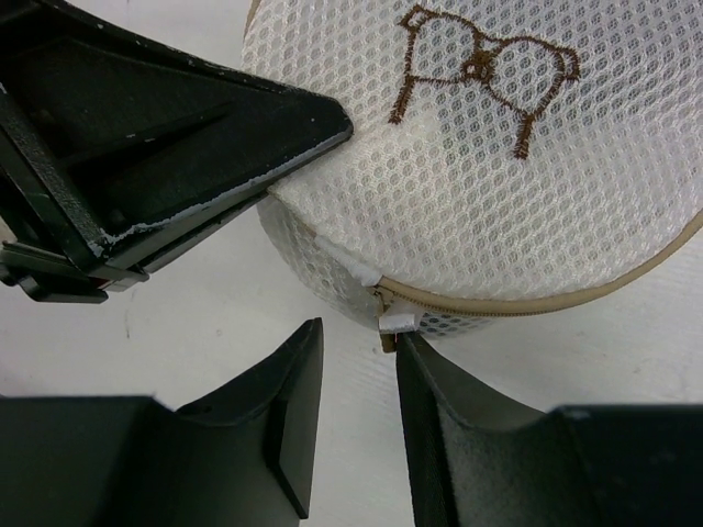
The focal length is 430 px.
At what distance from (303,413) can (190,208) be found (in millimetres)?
59

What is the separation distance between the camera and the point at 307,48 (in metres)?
0.13

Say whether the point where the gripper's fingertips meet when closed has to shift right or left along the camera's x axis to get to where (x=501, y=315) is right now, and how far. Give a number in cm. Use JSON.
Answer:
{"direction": "right", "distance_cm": 4.6}

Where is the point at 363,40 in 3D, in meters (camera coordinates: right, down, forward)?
(0.001, -0.072, 0.133)

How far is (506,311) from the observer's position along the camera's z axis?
0.13m

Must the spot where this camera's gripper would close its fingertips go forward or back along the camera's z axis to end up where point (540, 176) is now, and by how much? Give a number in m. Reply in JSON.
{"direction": "back", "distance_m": 0.019}

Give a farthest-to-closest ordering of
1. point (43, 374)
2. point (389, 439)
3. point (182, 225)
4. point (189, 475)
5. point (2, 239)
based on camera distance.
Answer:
point (43, 374)
point (389, 439)
point (182, 225)
point (2, 239)
point (189, 475)

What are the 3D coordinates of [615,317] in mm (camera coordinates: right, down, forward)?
(128, 24, 214)

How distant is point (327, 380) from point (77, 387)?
0.859 ft

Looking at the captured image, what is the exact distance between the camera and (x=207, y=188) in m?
0.12

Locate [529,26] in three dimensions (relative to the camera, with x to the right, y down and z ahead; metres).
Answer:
(0.051, -0.073, 0.128)

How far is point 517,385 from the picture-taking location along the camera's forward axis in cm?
23.2

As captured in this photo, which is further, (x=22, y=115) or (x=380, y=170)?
(x=380, y=170)

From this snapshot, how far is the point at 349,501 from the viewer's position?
0.27 meters

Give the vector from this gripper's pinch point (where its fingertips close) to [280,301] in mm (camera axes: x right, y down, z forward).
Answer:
(-54, 3, 150)

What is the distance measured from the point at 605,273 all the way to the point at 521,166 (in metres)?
0.04

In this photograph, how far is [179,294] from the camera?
33.9cm

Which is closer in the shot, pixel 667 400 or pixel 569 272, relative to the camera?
pixel 569 272

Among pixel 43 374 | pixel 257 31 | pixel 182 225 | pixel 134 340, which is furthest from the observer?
pixel 43 374

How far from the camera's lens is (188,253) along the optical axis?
0.34 metres

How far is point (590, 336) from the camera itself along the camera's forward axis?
219 millimetres

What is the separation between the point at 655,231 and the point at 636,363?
0.11 metres

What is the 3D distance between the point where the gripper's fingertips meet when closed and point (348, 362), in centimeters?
13.2

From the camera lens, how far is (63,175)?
0.315ft

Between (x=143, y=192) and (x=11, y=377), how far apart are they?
458 millimetres

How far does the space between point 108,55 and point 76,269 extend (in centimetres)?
5.8
